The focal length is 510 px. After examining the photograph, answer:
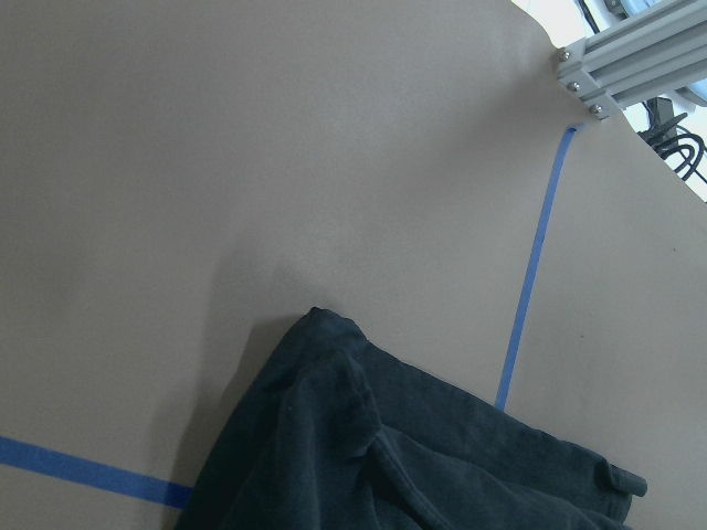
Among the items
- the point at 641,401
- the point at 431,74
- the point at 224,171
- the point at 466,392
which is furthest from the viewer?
the point at 641,401

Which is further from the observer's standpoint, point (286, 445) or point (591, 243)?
point (591, 243)

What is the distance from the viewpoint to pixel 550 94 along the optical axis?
422 millimetres

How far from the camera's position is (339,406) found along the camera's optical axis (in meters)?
0.275

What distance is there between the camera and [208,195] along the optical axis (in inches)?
10.43

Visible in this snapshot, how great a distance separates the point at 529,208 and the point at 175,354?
28.1 cm

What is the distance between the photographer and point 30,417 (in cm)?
21.5

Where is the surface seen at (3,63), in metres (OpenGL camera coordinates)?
(-0.153, 0.089, -0.223)

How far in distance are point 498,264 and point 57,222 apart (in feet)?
0.911

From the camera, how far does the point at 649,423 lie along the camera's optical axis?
452 millimetres

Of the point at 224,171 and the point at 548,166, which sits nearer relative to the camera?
the point at 224,171

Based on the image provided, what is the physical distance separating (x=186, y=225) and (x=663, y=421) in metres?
0.448

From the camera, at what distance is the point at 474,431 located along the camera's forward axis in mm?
335

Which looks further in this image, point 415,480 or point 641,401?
point 641,401

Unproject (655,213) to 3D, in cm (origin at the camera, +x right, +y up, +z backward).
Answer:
(29.0, 5.2, -49.3)

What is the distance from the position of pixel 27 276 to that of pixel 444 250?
0.238 meters

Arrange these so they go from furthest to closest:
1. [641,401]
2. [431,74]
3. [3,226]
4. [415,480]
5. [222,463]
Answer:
[641,401]
[431,74]
[415,480]
[222,463]
[3,226]

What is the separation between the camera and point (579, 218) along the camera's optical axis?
1.406 feet

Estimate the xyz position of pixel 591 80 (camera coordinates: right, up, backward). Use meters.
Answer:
(0.191, 0.151, -0.411)

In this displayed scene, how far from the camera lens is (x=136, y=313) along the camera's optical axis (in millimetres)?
241

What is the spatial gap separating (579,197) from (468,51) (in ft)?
0.506

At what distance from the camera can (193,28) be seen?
270 millimetres

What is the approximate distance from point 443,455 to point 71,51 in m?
0.297
